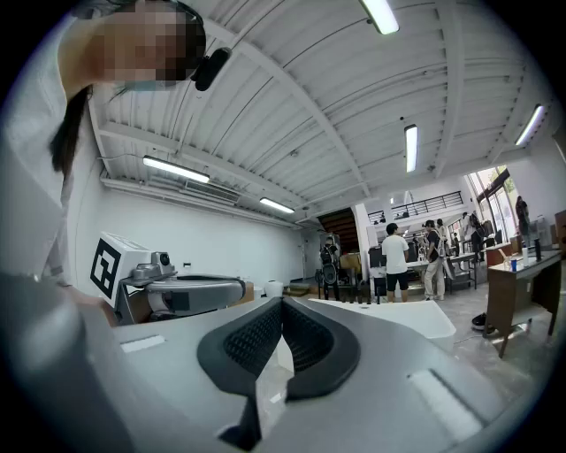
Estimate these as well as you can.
In the real scene, the surface at (x=249, y=131) and the surface at (x=210, y=175) are separated by 4.4 ft, point to point.
The camera is separated from the surface at (x=202, y=222) by 10.3 ft.
A string stretched from the surface at (x=385, y=173) to the surface at (x=300, y=275) would measure 14.9 ft.
The surface at (x=300, y=275) is at a depth of 17.5 ft.
The surface at (x=385, y=173) lies at roughly 7.9 ft from the camera.
Of the surface at (x=249, y=131) and the surface at (x=190, y=180), the one in front from the camera's view is the surface at (x=249, y=131).
In this image, the depth of the surface at (x=373, y=296) is roughly 8.1 ft.
The surface at (x=210, y=175) sits 8.0 ft from the camera.
